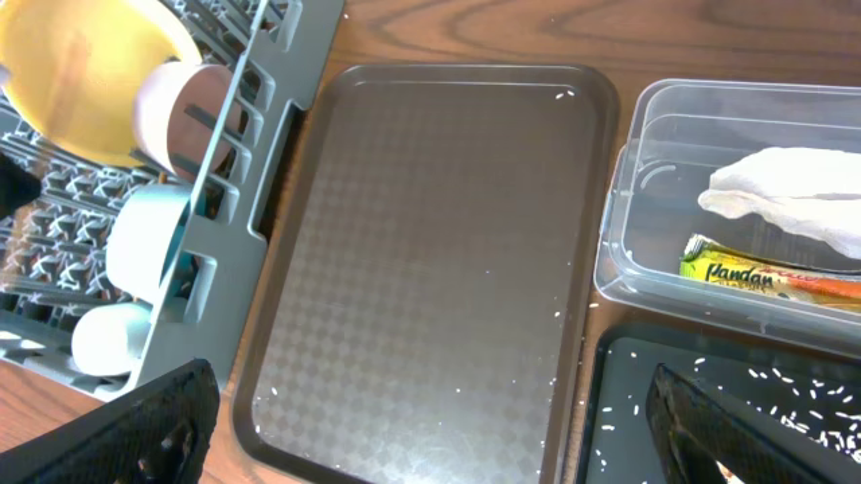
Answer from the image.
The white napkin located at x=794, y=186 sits 13.0 in from the gripper's fingertips.
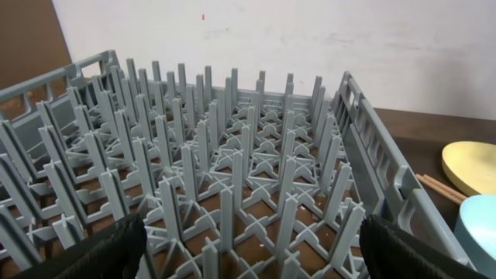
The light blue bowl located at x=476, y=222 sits 12.6 in from the gripper's fingertips.
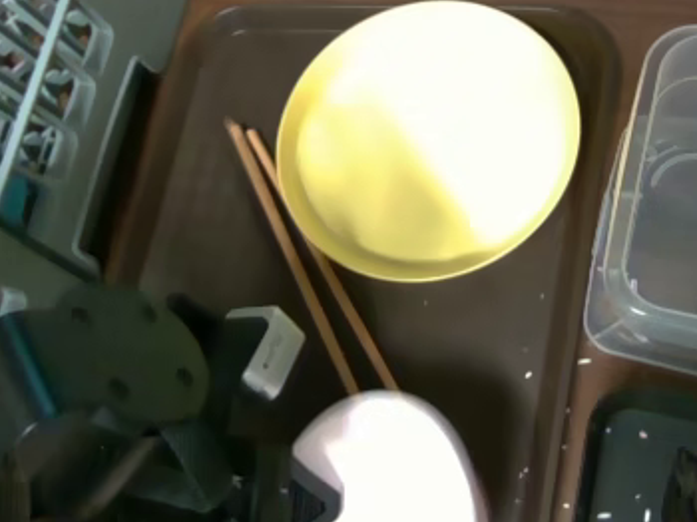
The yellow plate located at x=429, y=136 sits 13.5 in from the gripper's fingertips.
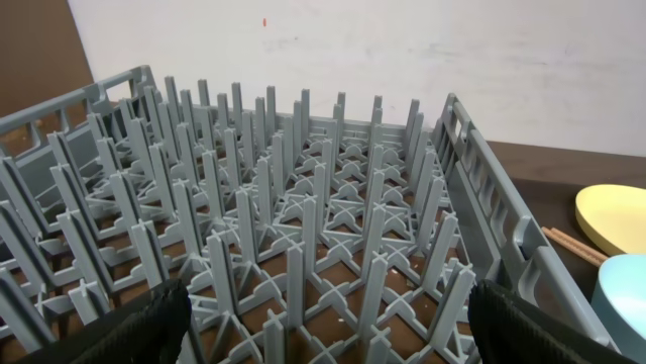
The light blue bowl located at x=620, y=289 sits 12.6 in from the gripper's fingertips.
